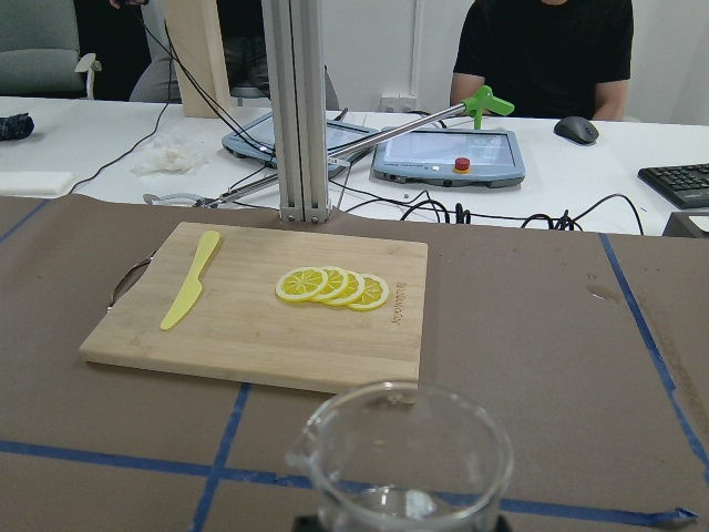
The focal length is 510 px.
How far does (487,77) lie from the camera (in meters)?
1.497

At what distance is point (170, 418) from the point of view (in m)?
0.455

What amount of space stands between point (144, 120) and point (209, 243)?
82.7 centimetres

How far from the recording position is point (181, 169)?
1064 mm

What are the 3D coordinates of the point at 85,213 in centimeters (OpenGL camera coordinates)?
(-38.7, 7.3, -73.3)

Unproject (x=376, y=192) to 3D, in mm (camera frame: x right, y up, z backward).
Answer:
(39, 140, -996)

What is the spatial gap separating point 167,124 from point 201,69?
15.9 cm

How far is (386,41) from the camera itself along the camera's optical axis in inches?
94.14

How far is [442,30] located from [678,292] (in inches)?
80.86

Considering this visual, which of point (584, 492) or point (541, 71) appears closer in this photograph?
point (584, 492)

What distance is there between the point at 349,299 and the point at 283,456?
0.587 feet

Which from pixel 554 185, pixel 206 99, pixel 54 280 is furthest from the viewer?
pixel 206 99

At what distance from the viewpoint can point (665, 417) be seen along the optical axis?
456mm

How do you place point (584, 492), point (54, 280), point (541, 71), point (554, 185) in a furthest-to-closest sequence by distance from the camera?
point (541, 71) → point (554, 185) → point (54, 280) → point (584, 492)

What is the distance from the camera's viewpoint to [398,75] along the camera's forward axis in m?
2.478

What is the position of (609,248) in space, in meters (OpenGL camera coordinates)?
(0.329, 0.020, -0.663)

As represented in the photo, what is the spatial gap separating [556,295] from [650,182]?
58.5 cm

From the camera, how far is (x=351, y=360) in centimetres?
48.7

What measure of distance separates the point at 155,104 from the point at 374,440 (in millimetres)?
1247

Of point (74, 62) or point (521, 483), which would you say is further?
point (74, 62)

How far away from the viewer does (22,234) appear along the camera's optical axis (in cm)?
69.2

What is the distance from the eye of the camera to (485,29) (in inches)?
57.04

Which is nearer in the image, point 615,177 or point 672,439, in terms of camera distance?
point 672,439
